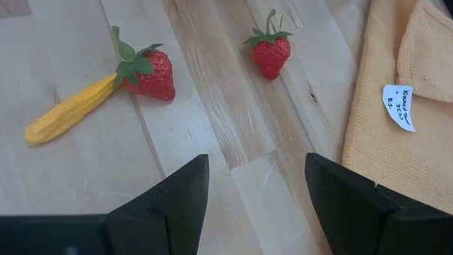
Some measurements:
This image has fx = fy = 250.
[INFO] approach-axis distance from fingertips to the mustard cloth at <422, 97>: 16 centimetres
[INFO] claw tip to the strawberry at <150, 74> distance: 9 centimetres
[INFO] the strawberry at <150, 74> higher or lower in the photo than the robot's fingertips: higher
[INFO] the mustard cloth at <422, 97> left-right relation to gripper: right
